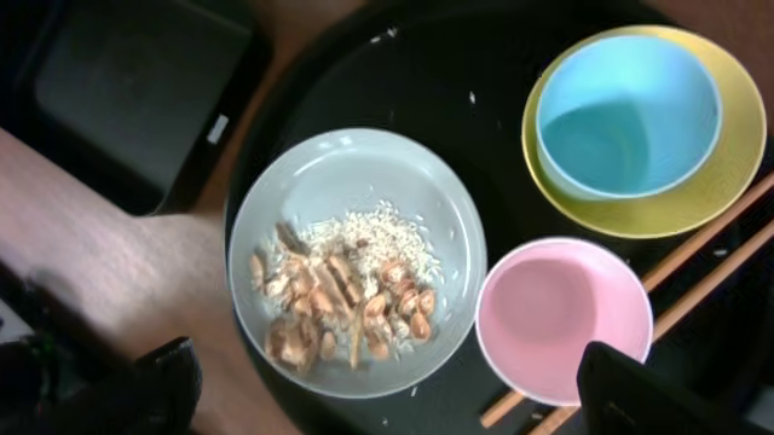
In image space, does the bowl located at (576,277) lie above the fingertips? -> Yep.
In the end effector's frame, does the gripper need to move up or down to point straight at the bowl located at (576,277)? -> In the tool frame, pointing straight at the bowl located at (576,277) requires the gripper to move down.
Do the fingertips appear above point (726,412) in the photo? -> Yep.
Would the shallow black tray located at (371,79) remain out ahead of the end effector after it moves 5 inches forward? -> yep
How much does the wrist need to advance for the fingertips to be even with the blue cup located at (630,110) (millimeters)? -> I'd say 165 millimeters.
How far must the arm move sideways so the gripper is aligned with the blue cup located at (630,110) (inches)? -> About 6 inches right, I think.
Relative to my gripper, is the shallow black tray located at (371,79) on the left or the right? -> For the shallow black tray located at (371,79), it's left.
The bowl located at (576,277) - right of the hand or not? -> yep
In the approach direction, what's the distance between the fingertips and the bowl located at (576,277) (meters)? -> 0.12 meters or so.
